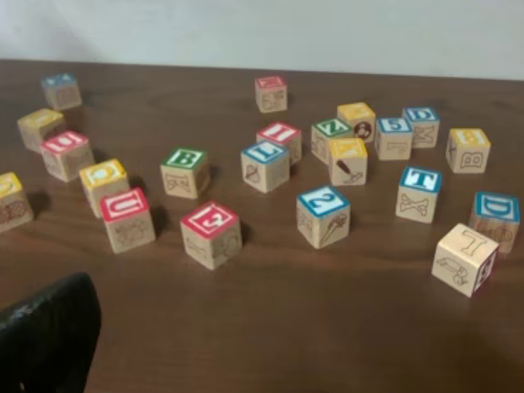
1. Should the jaws be shifted right to match up with the red-lettered cube seen at (210, 225)?
no
2. how far from the blue-lettered cube seen at (323, 205) are the gripper tips right now
Answer in millimeters.
Something like 239 mm.
3. Estimate how much forward motion is left before the fingertips draw level with the red-lettered cube seen at (210, 225). Answer in millimeters.
191 mm in the pointing direction.
